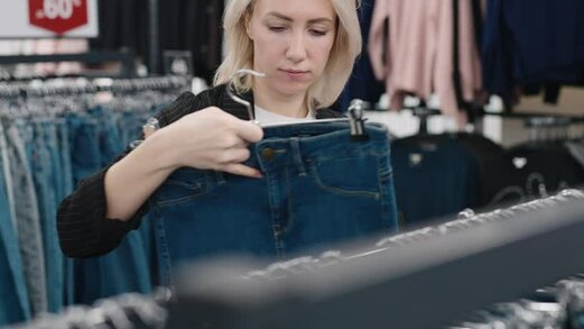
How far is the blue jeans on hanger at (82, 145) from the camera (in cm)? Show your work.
Edge pixels: (71, 113), (78, 183)
Real span ≈ 22.1 cm
Span in the image = √((78 − 71)² + (183 − 113)²) = 70 px
Focal length ≈ 960 px
Depth = focal length × real span / span in the image = 960 × 22.1 / 70 = 303.1 cm
